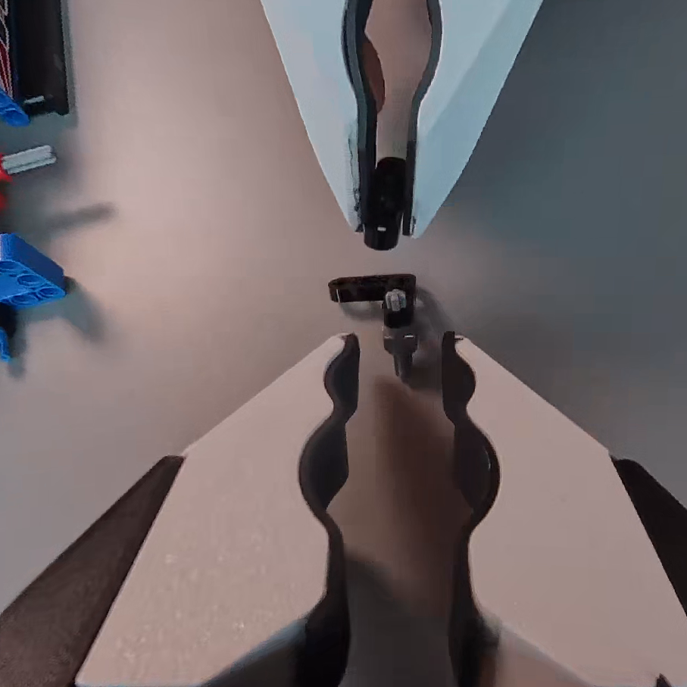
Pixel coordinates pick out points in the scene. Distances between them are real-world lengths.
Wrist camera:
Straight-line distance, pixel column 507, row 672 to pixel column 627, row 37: 7.1 inches.
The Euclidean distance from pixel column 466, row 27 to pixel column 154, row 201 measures 4.4 inches.
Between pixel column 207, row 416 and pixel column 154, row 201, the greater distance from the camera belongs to pixel column 154, row 201.
